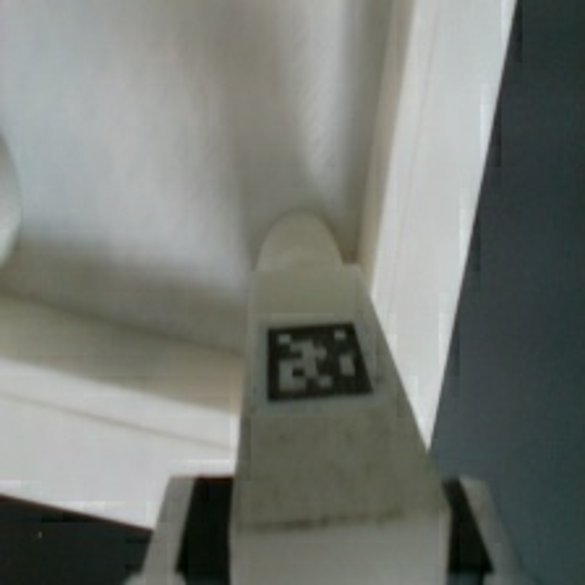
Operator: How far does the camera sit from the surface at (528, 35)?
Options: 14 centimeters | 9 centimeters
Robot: 14 centimeters
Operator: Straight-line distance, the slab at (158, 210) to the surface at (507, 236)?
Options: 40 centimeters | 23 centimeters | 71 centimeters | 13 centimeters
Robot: 13 centimeters
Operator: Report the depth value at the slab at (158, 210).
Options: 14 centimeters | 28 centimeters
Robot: 14 centimeters
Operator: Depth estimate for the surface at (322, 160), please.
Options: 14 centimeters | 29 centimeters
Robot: 14 centimeters
